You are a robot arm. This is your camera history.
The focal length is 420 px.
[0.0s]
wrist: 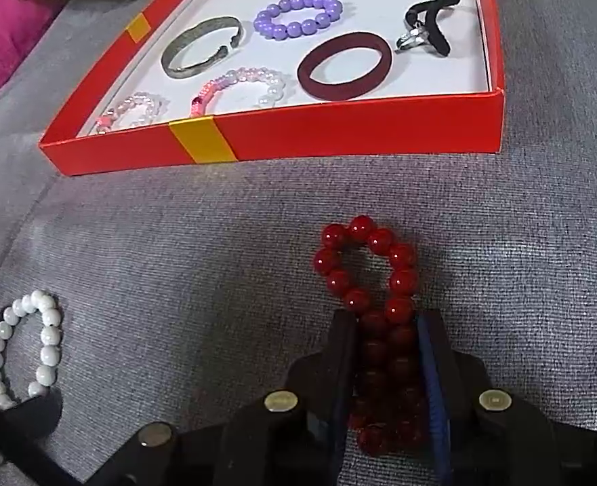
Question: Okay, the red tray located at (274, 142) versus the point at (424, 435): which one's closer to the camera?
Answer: point at (424, 435)

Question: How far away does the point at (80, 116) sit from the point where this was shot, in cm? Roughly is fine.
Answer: 25

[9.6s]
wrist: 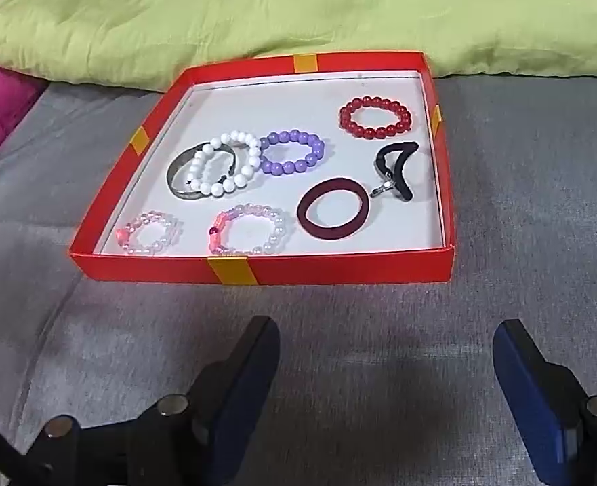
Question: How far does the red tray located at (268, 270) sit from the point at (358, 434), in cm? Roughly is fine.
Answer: 11

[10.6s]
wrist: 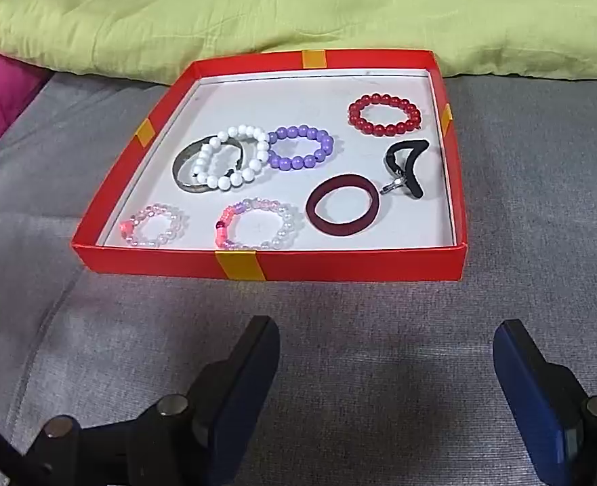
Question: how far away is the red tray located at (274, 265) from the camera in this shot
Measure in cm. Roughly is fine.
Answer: 24

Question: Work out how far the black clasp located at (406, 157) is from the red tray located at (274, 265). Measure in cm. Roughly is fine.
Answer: 14

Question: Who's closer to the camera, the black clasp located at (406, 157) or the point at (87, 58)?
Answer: black clasp located at (406, 157)

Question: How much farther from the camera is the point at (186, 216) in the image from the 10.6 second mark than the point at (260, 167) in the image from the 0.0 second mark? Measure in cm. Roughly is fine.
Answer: 12

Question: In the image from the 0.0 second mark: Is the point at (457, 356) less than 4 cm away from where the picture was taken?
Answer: no

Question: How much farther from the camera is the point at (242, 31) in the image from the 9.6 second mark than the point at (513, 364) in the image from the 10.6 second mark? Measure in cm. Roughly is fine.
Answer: 32

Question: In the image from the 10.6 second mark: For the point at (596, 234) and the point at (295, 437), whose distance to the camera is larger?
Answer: point at (596, 234)

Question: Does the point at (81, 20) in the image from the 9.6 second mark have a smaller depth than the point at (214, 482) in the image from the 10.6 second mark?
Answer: no

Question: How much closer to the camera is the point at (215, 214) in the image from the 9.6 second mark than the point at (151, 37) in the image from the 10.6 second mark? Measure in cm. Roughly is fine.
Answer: 11

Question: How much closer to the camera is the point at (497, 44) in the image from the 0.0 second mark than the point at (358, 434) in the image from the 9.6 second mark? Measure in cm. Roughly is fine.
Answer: 4

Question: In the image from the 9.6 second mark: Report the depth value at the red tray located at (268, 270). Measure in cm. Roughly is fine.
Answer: 24

